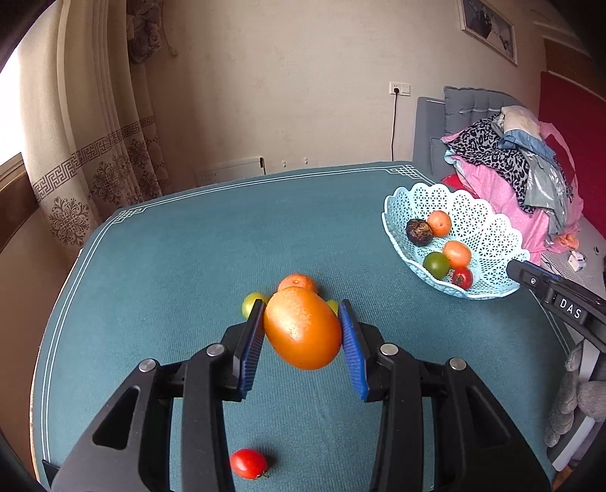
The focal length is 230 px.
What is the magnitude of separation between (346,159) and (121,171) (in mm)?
1325

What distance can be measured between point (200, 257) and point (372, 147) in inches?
59.27

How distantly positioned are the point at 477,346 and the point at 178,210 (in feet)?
1.692

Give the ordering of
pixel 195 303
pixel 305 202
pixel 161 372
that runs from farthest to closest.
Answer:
pixel 305 202, pixel 195 303, pixel 161 372

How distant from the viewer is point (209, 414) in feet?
0.151

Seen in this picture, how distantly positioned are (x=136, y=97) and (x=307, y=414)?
1416 mm

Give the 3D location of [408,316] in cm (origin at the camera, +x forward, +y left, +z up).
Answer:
(22.4, -11.6, -7.3)

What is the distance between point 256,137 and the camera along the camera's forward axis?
125.7 centimetres

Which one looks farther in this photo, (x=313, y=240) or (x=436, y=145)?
(x=436, y=145)

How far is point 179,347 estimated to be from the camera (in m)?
0.203

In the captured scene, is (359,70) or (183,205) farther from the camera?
(359,70)

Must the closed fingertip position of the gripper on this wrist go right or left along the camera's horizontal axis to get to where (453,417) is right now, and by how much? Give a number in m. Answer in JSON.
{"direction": "right", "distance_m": 0.044}

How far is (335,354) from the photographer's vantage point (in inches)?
4.01

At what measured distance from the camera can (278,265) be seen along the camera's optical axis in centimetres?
28.9

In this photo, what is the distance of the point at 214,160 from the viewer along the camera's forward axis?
4.190 ft

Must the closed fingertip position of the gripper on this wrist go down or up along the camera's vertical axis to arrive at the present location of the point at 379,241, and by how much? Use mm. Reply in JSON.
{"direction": "up", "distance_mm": 45}

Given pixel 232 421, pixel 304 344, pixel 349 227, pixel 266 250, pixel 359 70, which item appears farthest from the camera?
pixel 359 70

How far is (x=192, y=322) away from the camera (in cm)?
22.7

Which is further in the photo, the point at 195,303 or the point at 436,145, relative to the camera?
the point at 436,145

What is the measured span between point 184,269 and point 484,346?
380 millimetres

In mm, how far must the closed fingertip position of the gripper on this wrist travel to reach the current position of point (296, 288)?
22

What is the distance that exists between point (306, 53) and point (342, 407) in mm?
1499

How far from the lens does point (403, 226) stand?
0.306 meters

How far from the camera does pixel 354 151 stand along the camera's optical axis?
145.6 centimetres

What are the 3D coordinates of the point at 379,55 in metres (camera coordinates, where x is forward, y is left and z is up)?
(1.038, -0.502, 1.233)

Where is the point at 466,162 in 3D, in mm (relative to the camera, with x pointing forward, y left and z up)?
(1130, -1051, 545)

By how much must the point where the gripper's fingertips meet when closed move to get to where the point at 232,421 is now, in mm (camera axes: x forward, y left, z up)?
(22, 58, -113)
